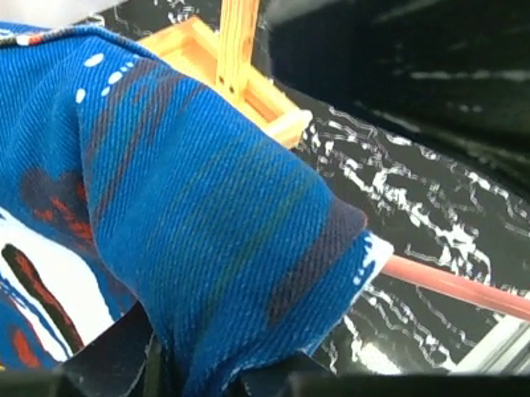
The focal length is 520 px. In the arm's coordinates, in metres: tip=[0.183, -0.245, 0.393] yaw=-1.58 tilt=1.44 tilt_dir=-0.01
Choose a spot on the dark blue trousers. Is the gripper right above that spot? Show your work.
Dark blue trousers: pixel (110, 181)
Where the gripper would land: (197, 279)
Offset right in the image: about -0.019 m
Offset up in the image: about -0.004 m
Image right, in the arm's axes = (cos(yaw), sin(yaw)) = (cos(-1.58), sin(-1.58)) = (-0.009, -1.000)
Image up, in the arm's axes = (-sin(yaw), cos(yaw)) = (1.000, -0.009)
Move = offset right * image right + offset up * image up = -0.019 * (-0.009, -1.000) + (-0.004) * (1.000, -0.009) = (-0.004, 0.019) m
Goal = tip + move = (0.183, -0.245) + (-0.004, 0.019) = (0.179, -0.226) m
Length of the move = sqrt((-0.004)^2 + 0.019^2) = 0.019 m
Lined up (within 0.02 m)? 0.019 < 0.02, so yes
